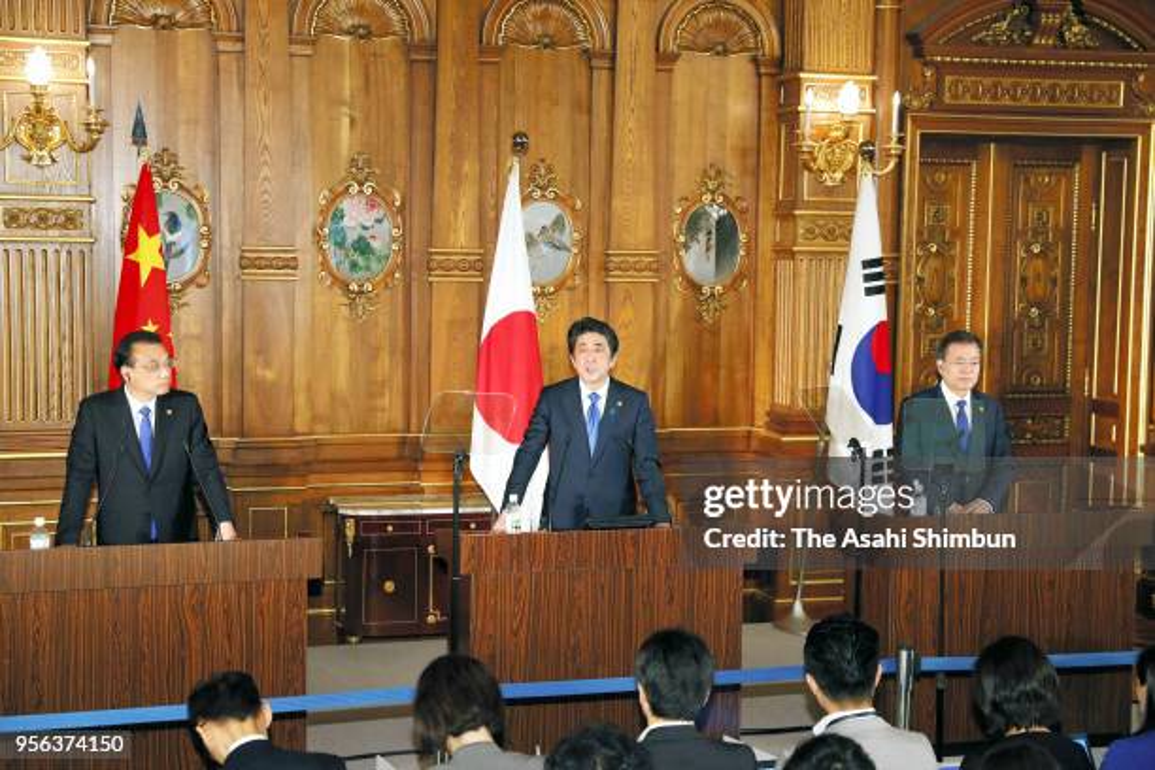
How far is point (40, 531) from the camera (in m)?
11.41
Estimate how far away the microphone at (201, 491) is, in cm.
1270.7
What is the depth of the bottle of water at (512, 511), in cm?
1210.2
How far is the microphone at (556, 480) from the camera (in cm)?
1328.1
